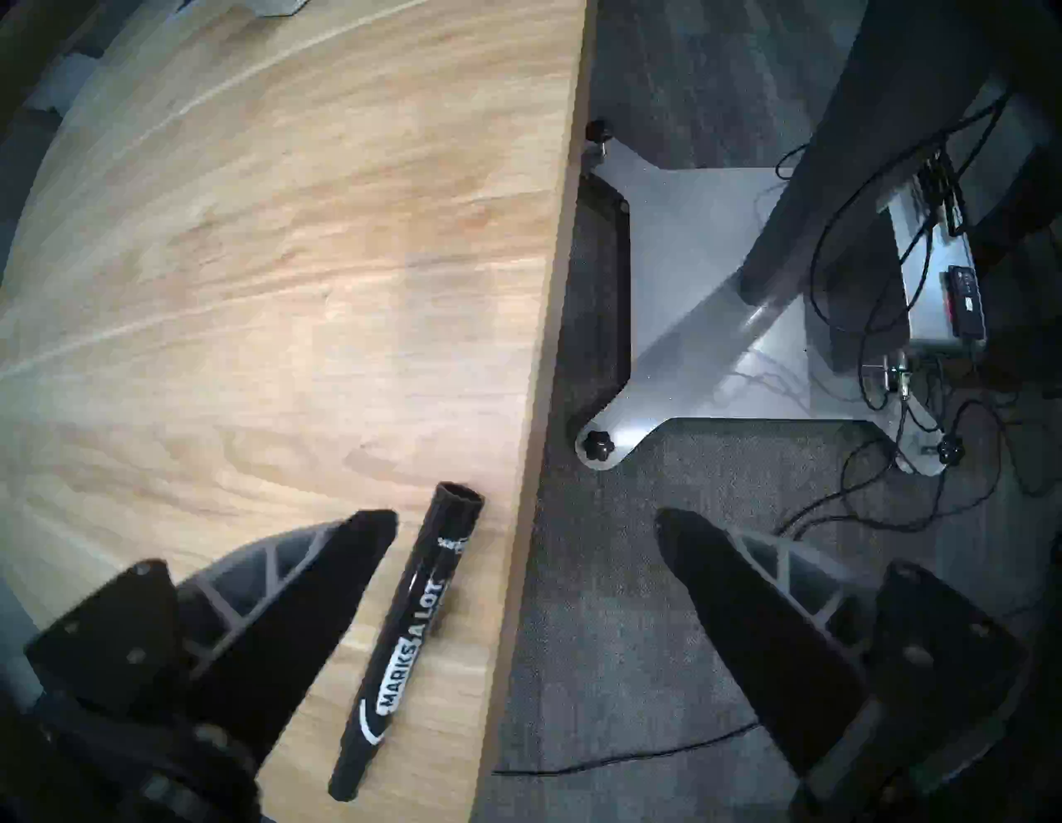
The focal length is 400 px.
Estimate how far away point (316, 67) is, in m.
0.218
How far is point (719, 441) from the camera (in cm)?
82.9
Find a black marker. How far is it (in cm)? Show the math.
Location: (410, 637)
Endpoints: (379, 634), (420, 650)
Apparent span = sqrt((420 - 379)^2 + (650 - 634)^2) = 44 px
Actual span ≈ 1.7 cm
Distance = focal length * actual span / apparent span = 400 * 1.7 / 44 = 15.5 cm
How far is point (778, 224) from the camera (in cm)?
55.1
